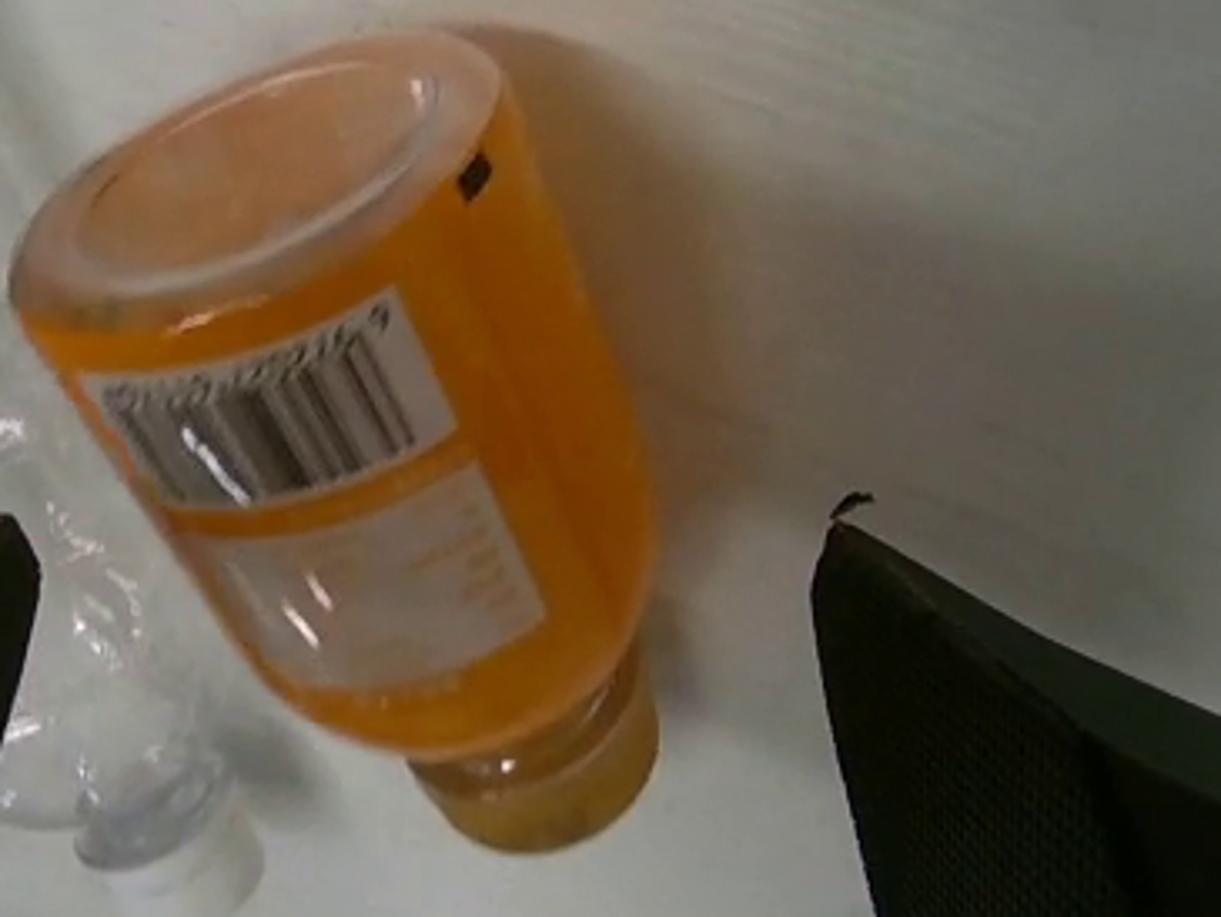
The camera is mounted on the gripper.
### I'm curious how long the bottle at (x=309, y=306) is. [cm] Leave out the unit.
12.0

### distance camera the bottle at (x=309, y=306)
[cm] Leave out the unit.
13.3

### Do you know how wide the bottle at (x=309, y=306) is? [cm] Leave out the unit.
5.7

